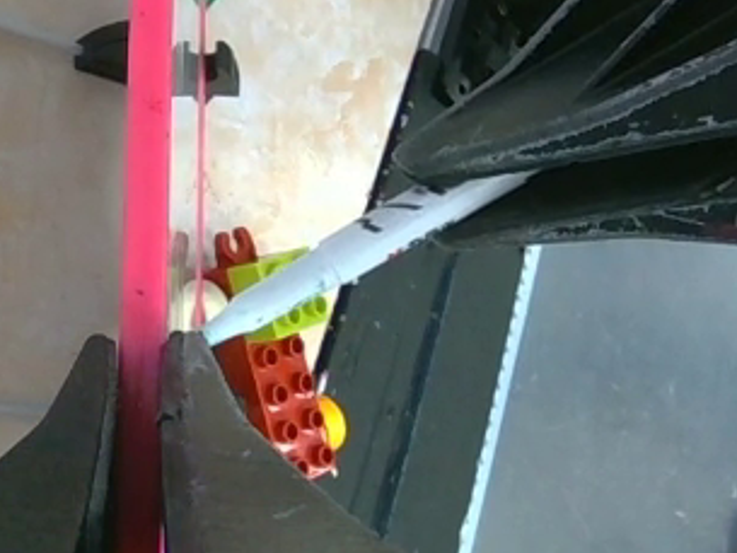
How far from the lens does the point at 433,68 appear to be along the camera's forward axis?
0.60 meters

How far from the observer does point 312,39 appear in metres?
0.53

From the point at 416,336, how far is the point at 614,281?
19.7 cm

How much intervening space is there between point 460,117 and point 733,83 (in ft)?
0.17

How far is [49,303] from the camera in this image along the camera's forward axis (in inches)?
15.36

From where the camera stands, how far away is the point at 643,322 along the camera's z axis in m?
0.72

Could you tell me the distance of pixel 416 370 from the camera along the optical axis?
0.55 m

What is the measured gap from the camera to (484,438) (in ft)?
1.90

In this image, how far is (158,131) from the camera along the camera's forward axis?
0.472 ft

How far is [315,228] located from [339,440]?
10.6cm

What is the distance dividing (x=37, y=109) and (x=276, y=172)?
0.13m

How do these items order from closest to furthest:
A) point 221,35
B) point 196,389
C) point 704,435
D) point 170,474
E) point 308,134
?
point 170,474 → point 196,389 → point 221,35 → point 308,134 → point 704,435

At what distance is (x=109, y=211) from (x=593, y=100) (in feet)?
0.86

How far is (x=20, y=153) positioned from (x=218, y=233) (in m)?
0.10

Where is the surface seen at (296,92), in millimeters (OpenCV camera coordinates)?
(-37, -90, 512)

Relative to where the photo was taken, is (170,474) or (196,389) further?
(196,389)

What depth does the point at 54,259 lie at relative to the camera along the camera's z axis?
0.39 meters

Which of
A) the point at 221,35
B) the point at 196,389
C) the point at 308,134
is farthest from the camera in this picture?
the point at 308,134

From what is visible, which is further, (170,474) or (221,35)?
(221,35)

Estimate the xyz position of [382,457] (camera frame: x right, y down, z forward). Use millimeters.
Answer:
(4, 87, 521)

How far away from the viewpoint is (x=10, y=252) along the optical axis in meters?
0.38

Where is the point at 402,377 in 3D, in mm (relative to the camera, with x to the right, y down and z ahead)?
(13, 50, 540)

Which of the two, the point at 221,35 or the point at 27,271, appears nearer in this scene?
the point at 27,271
